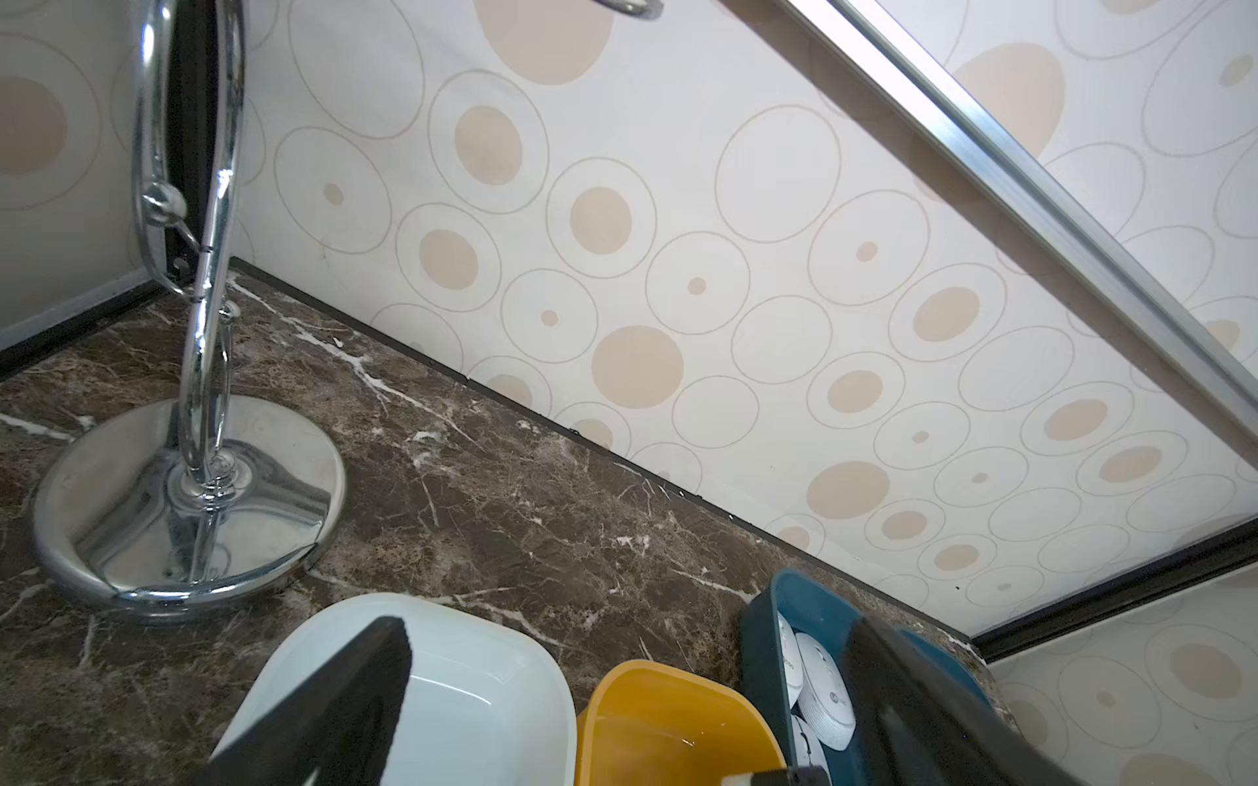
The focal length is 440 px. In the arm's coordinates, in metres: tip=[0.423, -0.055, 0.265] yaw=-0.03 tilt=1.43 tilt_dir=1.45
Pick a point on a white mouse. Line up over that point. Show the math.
White mouse: pixel (823, 697)
Spot straight below the gripper: below the image
Gap right in the image ≈ 0.359 m
Gap up in the image ≈ 0.127 m
Image right, in the arm's axes = (cos(yaw), sin(yaw)) = (cos(-0.03), sin(-0.03)) = (1.000, -0.030)
Image up, in the arm's axes = (-sin(yaw), cos(yaw)) = (0.030, 1.000)
Move = gap right × image right + gap up × image up = 0.359 × (1.000, -0.030) + 0.127 × (0.030, 1.000) = (0.363, 0.116) m
Goal = tip + move = (0.423, -0.055) + (0.363, 0.116) = (0.786, 0.061) m
Length of the move = √(0.363² + 0.116²) = 0.381 m
Lined up before the move (within 0.02 m)? 0.381 ≥ 0.02, so no
